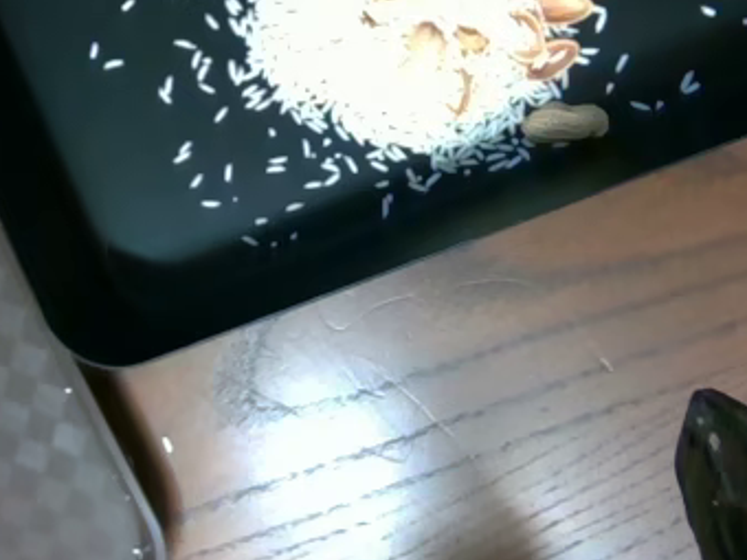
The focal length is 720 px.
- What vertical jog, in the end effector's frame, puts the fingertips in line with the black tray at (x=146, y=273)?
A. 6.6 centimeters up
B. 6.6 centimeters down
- B
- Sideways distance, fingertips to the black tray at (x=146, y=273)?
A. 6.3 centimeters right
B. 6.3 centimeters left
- B
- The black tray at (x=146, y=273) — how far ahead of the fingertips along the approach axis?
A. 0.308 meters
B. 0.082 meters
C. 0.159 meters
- C
